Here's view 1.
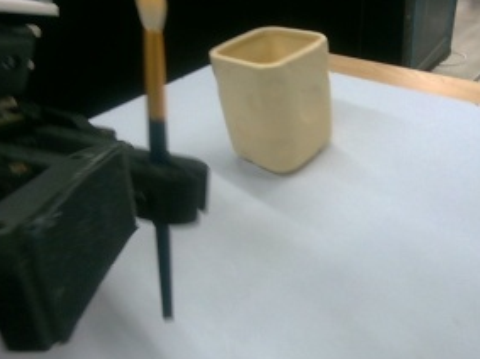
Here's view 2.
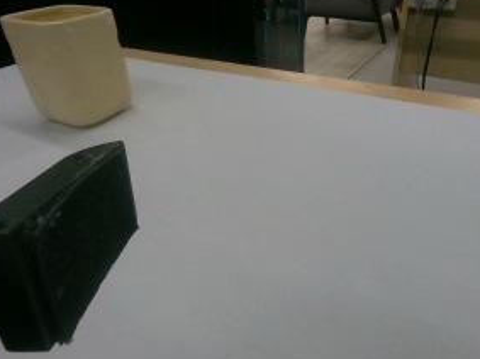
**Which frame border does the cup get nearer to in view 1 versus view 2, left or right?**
Right

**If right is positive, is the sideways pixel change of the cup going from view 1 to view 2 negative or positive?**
Negative

